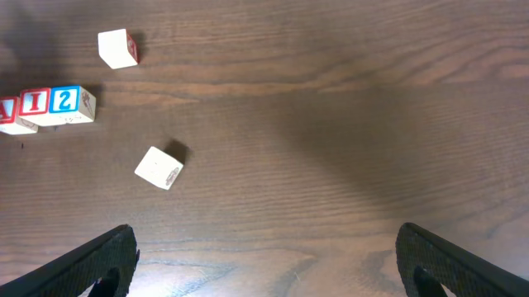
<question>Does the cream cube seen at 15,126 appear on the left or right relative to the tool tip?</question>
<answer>left</answer>
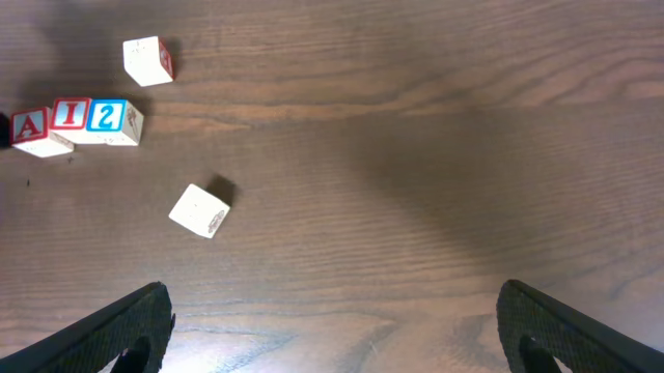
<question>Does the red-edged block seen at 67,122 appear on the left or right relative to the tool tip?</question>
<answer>left</answer>
